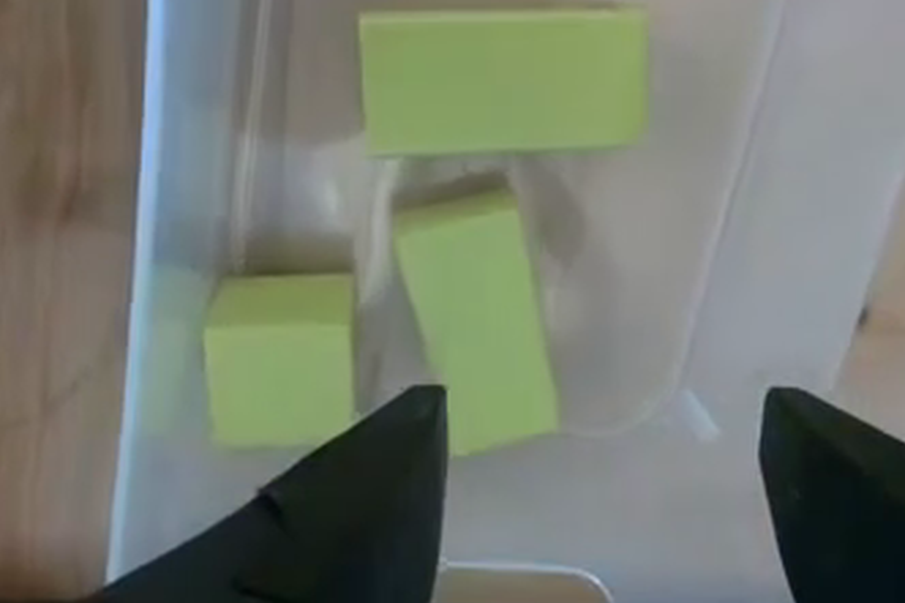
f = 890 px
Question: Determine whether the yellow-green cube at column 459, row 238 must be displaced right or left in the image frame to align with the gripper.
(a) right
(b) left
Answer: (a)

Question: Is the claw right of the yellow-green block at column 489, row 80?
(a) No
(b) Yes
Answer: (b)

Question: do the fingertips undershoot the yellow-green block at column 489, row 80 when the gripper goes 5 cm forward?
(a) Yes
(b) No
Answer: (a)

